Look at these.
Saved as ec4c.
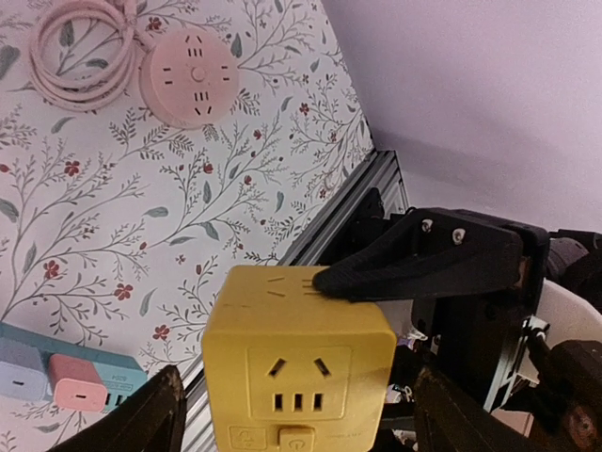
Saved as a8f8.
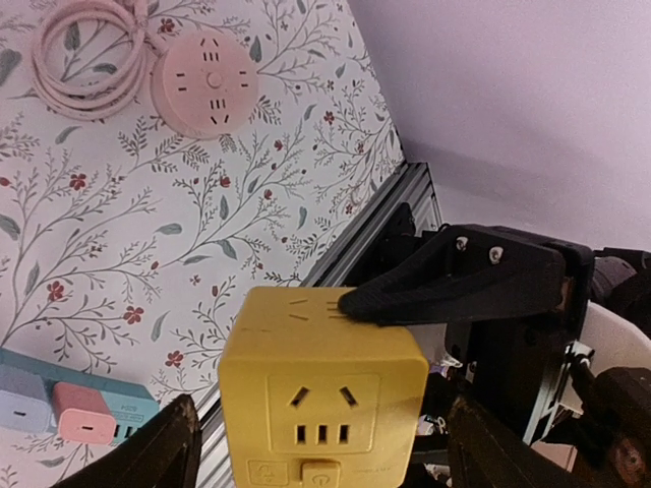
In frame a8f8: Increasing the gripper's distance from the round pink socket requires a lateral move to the right.
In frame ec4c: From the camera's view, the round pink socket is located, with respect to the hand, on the left.
